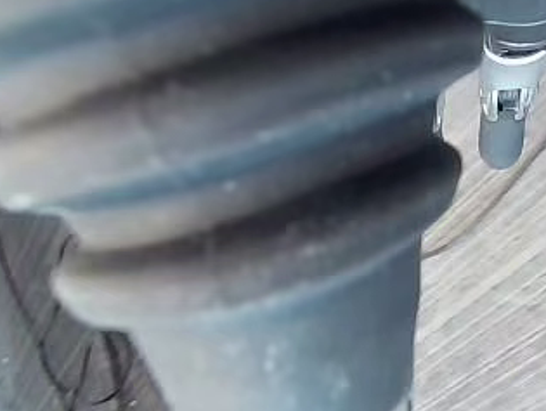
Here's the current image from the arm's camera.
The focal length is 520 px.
Point [344, 177] lies at roughly 56 mm from the camera.
Point [429, 349] lies at roughly 735 mm from the camera.
Point [533, 396] lies at roughly 662 mm from the camera.
Point [158, 366] lies at roughly 66 mm from the camera.
Point [541, 299] lies at roughly 634 mm from the camera.
Point [97, 267] lies at roughly 57 mm from the camera.
